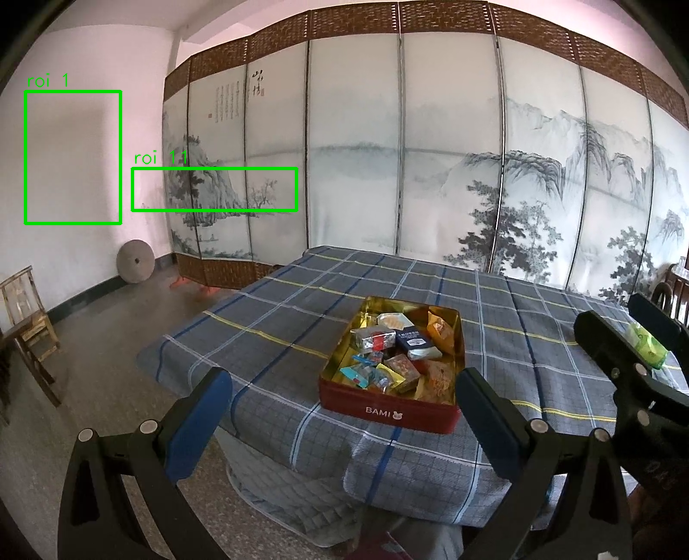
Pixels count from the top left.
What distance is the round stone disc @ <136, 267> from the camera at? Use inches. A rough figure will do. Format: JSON {"answer_in": 84}
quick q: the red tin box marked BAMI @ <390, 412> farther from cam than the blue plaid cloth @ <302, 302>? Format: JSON {"answer": false}
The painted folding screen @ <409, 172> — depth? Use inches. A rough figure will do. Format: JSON {"answer_in": 45}
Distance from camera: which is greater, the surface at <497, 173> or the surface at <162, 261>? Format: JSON {"answer": "surface at <162, 261>"}
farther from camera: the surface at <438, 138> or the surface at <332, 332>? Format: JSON {"answer": "surface at <438, 138>"}
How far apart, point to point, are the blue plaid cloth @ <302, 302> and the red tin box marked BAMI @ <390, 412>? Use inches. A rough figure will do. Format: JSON {"answer_in": 14}
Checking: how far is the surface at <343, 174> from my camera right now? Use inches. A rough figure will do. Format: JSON {"answer_in": 50}
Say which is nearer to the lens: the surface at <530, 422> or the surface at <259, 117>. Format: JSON {"answer": "surface at <530, 422>"}
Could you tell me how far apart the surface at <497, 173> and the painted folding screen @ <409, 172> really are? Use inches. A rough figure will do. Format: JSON {"answer_in": 17}
